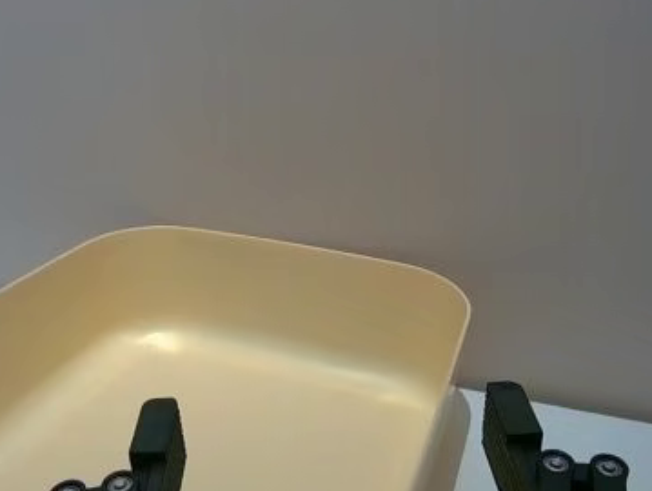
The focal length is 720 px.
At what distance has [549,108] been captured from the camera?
367mm

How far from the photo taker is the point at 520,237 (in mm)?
402

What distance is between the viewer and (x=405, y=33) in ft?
1.227

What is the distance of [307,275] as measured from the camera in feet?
1.467

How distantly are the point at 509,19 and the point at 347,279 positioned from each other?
17.4cm

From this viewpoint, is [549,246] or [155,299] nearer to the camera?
[549,246]

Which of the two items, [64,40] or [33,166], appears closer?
[64,40]

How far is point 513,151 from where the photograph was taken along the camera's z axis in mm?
383

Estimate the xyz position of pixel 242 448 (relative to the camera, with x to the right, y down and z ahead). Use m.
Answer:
(-0.047, 0.114, 0.400)

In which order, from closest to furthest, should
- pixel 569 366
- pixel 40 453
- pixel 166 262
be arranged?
1. pixel 40 453
2. pixel 569 366
3. pixel 166 262

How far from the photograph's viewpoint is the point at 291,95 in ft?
1.345

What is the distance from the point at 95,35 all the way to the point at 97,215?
12.6cm

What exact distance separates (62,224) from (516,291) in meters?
0.318

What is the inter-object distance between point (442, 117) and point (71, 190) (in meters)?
0.264

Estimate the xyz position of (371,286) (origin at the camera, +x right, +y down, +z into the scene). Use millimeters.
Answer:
(27, 25, 433)

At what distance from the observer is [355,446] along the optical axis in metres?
0.398

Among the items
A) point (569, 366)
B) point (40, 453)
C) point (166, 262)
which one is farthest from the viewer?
point (166, 262)

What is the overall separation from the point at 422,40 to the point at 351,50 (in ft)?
0.127

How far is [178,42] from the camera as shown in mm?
419

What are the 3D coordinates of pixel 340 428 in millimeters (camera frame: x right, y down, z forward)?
(8, 106, 412)

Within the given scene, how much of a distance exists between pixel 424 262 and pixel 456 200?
4.5cm

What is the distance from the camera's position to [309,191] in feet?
1.425
